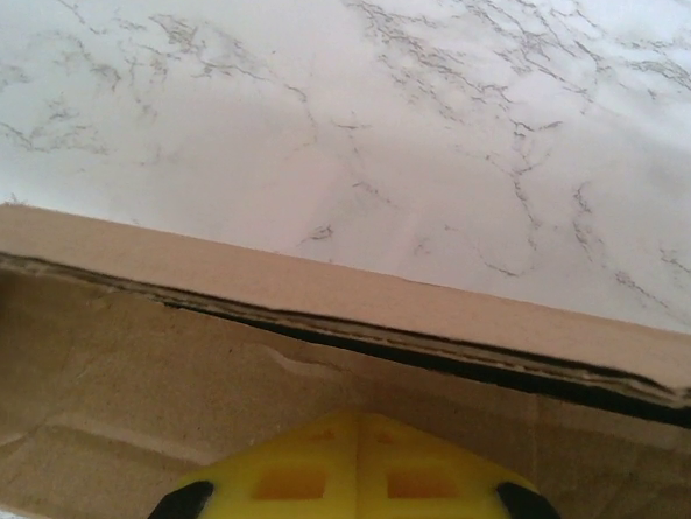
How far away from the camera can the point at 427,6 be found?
306 mm

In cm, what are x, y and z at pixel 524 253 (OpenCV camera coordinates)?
(10.2, -0.3, 25.7)

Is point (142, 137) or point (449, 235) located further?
point (142, 137)

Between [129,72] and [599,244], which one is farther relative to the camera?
[129,72]

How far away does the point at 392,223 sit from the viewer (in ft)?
0.879

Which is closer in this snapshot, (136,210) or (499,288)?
(499,288)

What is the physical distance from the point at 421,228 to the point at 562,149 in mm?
98

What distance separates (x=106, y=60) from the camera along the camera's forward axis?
316 millimetres

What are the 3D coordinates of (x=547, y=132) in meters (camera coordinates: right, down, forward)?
(0.123, -0.077, 0.275)

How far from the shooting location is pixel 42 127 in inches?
12.02

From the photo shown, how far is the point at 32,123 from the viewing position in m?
0.307

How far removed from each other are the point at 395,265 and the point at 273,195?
85 millimetres

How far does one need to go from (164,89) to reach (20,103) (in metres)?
0.101

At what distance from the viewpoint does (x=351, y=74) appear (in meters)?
0.297

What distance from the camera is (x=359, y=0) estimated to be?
0.312 metres

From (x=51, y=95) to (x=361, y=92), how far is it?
0.690 feet

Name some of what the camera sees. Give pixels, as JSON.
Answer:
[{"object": "box", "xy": [156, 384]}]

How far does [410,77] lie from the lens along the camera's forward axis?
0.293 meters
